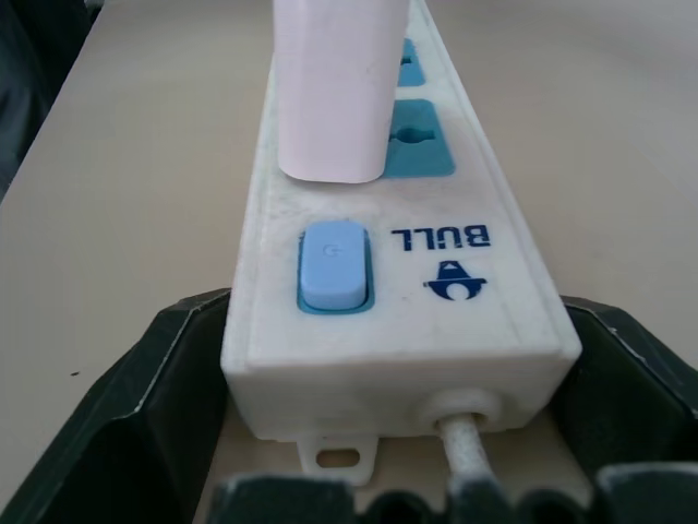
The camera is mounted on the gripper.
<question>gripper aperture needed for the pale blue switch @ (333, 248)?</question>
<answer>about 1.1 cm</answer>
